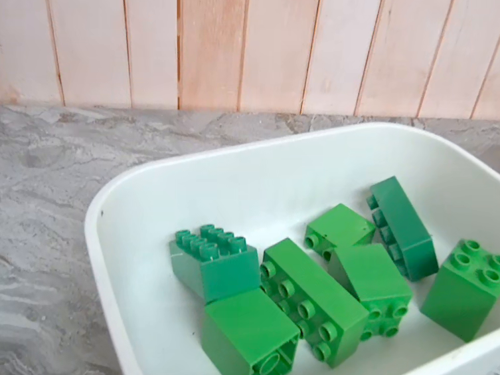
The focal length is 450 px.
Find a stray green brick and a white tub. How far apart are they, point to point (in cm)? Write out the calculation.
Stray green brick: pixel (474, 276), depth ≈ 24.5 cm
White tub: pixel (257, 187), depth ≈ 29.4 cm
Offset in the image plane ≈ 12.7 cm
Depth offset = 29.4 - 24.5 = 4.9 cm
Total distance = sqrt(offset in the image plane^2 + depth offset^2) = sqrt(12.7^2 + 4.9^2) = 13.6 cm
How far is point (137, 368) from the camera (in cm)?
15.8
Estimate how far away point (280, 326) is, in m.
0.22
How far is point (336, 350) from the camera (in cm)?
22.9
